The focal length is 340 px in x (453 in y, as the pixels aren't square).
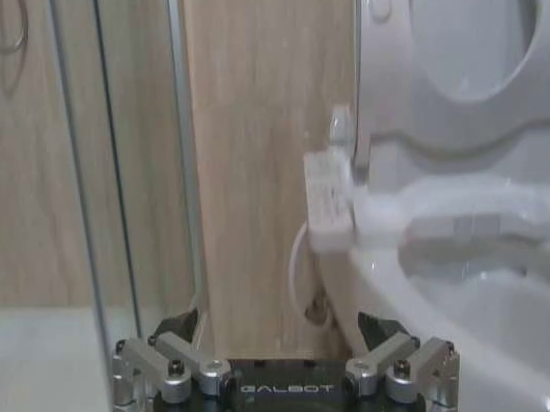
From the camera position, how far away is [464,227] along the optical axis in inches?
24.03

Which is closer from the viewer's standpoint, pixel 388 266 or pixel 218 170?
pixel 388 266

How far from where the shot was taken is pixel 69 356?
927mm

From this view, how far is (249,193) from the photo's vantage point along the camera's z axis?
0.97 m

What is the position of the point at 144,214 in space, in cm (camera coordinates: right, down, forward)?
(-28.7, 1.4, 73.0)

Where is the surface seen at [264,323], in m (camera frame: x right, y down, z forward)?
(-0.035, 0.265, 1.011)

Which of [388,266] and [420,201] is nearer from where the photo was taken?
[388,266]

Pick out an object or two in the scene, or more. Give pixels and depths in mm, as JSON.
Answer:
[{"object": "bowl", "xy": [491, 305], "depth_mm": 623}]

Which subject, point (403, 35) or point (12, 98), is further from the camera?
point (12, 98)

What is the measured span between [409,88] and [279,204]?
0.47 m

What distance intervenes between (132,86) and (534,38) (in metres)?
0.72

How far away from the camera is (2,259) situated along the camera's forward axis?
101.1 cm

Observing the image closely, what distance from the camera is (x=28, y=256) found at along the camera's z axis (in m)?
1.01

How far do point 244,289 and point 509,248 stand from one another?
0.66 metres

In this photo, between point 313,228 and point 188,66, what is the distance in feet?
2.05

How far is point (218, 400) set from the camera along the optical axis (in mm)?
115

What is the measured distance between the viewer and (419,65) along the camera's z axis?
1.863 feet

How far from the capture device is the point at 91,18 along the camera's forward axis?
20.59 inches
